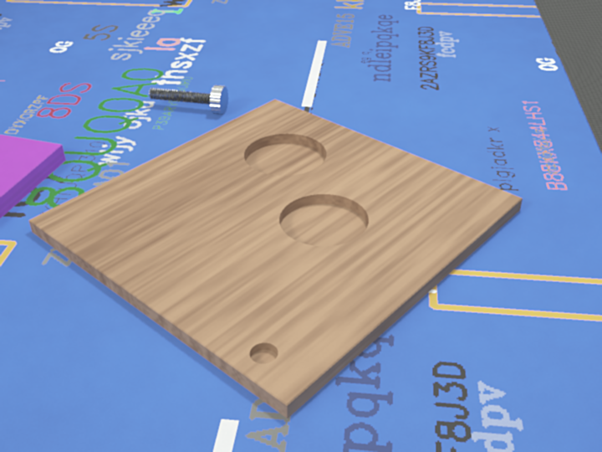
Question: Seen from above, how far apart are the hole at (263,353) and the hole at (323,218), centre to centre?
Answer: Roughly 10cm.

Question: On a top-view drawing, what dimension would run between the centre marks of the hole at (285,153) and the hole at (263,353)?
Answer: Roughly 16cm.

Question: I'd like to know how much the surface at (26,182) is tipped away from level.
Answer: Roughly 89 deg.

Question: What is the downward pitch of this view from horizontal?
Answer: Roughly 36 deg.

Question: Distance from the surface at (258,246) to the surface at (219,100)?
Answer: Roughly 16cm.

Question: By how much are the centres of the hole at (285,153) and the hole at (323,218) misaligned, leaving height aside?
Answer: Roughly 7cm.

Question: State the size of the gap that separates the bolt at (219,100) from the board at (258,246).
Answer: Roughly 2cm.

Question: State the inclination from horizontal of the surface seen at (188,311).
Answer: Roughly 0 deg.

